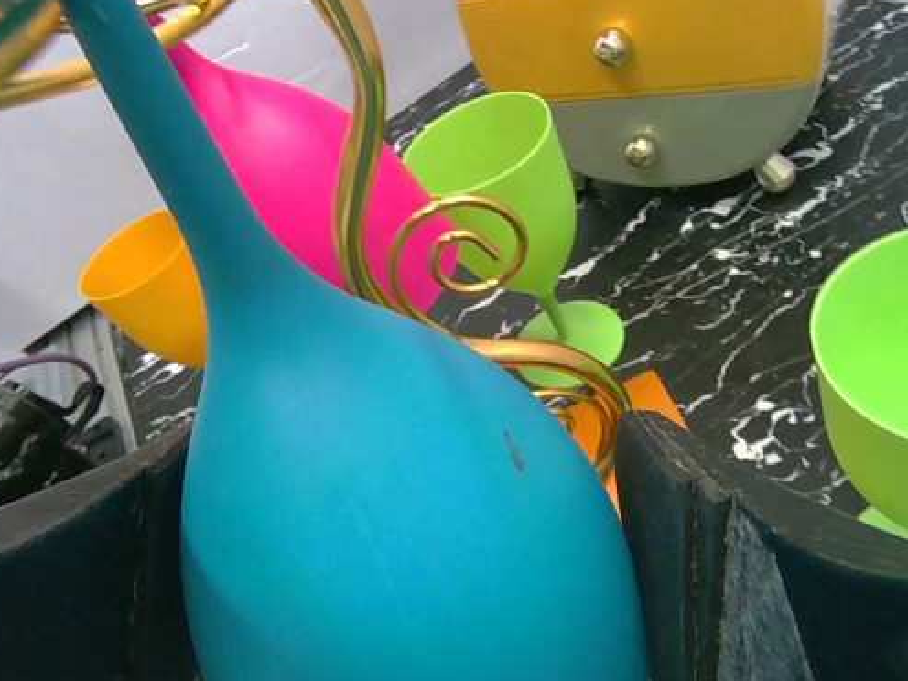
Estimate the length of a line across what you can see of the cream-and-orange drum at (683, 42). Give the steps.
Actual span ≈ 22.3 cm
Endpoints: (469, 42), (830, 42)
Span in the image = 830 - 469 = 361 px
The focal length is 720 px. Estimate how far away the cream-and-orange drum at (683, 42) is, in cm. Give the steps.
Depth = focal length × actual span / span in the image = 720 × 22.3 / 361 = 44.5 cm
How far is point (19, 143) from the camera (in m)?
0.672
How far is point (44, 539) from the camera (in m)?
0.071
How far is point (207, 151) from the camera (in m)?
0.085
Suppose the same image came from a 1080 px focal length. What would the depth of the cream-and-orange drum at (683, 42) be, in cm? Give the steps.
Depth = focal length × actual span / span in the image = 1080 × 22.3 / 361 = 66.7 cm
